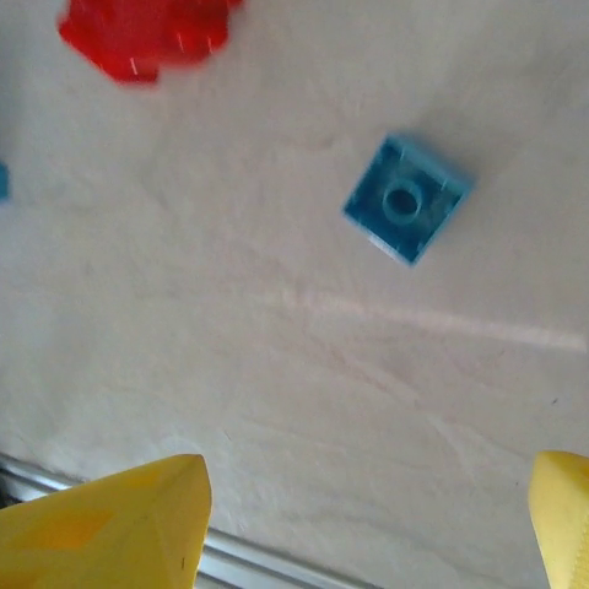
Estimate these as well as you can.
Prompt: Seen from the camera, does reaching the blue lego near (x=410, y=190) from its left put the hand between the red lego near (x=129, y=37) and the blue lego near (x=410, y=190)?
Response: Yes.

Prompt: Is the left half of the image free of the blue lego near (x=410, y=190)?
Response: Yes.

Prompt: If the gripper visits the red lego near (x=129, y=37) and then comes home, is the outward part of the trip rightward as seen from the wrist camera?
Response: No.

